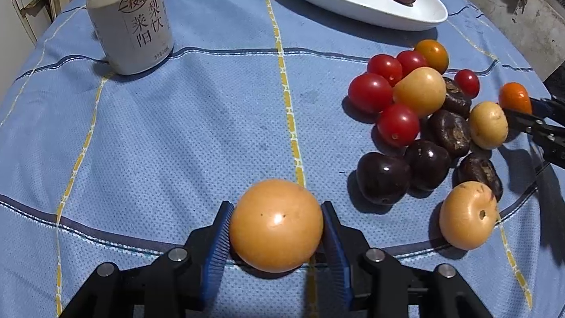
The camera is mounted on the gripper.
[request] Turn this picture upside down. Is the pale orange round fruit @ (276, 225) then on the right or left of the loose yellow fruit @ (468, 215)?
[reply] Right
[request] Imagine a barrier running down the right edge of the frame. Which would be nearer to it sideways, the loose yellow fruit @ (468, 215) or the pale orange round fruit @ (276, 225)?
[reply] The loose yellow fruit
